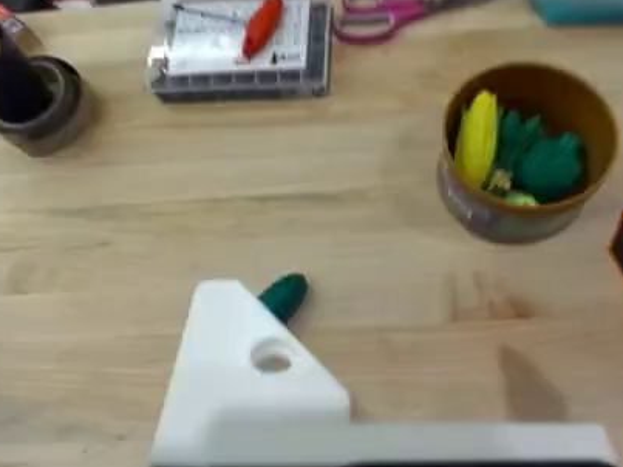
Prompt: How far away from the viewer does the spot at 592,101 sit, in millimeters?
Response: 455 millimeters

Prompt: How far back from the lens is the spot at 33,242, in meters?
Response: 0.620 meters

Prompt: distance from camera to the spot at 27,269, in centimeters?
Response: 60.6 centimeters

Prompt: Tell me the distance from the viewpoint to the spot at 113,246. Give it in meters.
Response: 0.598 meters

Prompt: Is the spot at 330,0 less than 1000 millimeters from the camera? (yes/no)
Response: yes

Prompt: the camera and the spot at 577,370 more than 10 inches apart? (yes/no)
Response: yes

